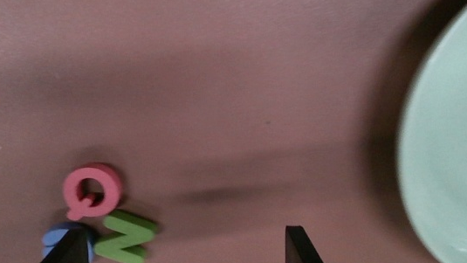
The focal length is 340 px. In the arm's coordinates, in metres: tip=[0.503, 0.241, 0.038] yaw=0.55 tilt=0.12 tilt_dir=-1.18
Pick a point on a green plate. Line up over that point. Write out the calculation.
Green plate: pixel (452, 178)
Going straight down, the gripper lands at: (191, 190)
Offset right in the picture ~ 0.156 m
Offset up in the picture ~ 0.008 m
Picture right, in the arm's axes = (cos(yaw), sin(yaw)) = (cos(0.55), sin(0.55)) = (0.853, 0.523)
Picture up, in the arm's axes = (-sin(yaw), cos(yaw)) = (-0.523, 0.853)
Move = offset right * picture right + offset up * picture up = 0.156 * (0.853, 0.523) + 0.008 * (-0.523, 0.853) = (0.129, 0.088) m
Target = tip + move = (0.503, 0.241) + (0.129, 0.088) = (0.632, 0.329) m
Length of the move = sqrt(0.129**2 + 0.088**2) = 0.156 m
Lined up before moving (within 0.02 m)? 0.156 >= 0.02, so no
